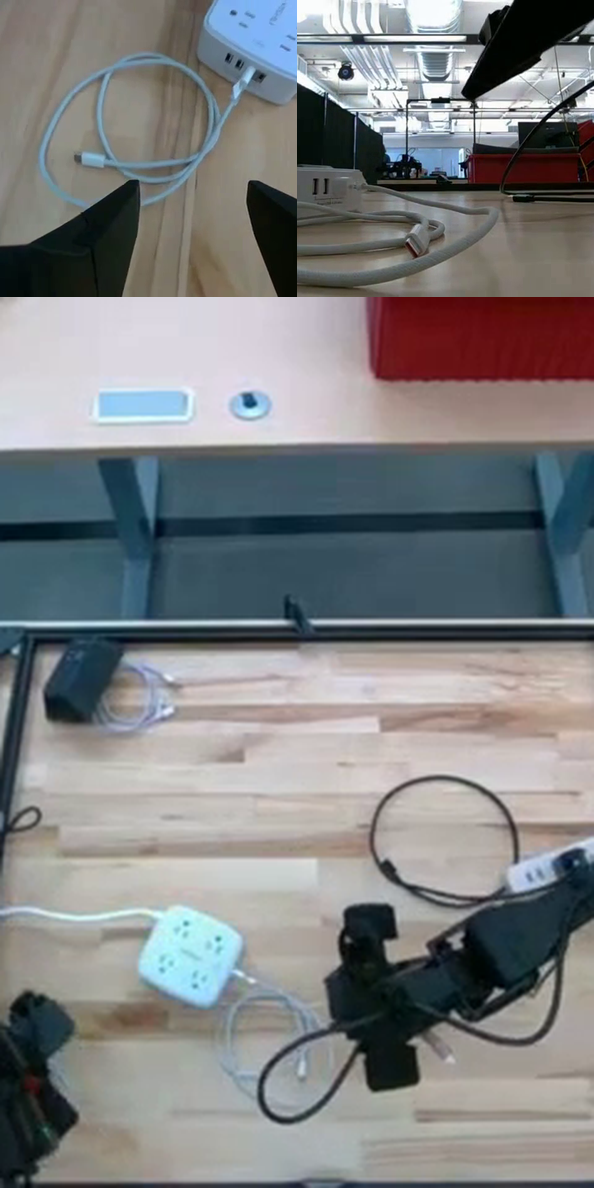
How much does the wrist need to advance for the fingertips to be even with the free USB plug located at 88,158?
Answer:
9.3 centimeters ahead.
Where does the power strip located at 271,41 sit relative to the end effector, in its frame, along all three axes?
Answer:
Travel 6.5 centimeters right, 5.9 centimeters up and 13.0 centimeters forward.
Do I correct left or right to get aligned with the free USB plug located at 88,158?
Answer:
Confirmed: left.
